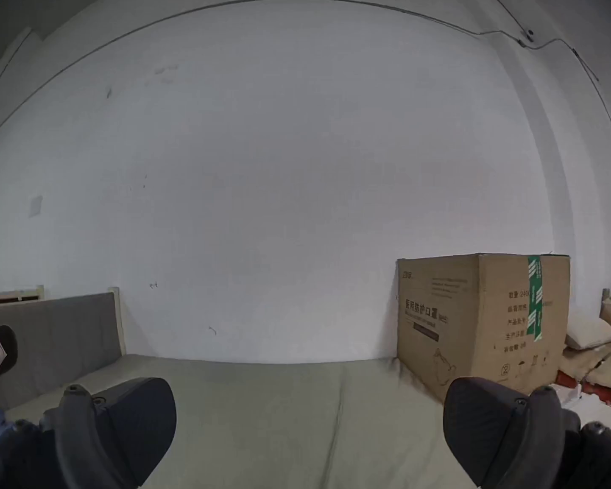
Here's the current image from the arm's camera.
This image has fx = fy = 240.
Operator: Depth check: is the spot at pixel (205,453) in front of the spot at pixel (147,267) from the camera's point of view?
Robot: Yes.
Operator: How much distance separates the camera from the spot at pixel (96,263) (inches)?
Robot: 43.4 inches.
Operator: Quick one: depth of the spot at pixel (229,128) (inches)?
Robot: 47.1 inches.
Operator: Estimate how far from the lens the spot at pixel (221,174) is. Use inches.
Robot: 46.2 inches.
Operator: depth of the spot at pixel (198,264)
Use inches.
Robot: 44.3 inches.
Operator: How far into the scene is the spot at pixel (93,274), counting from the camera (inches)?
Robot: 43.1 inches.
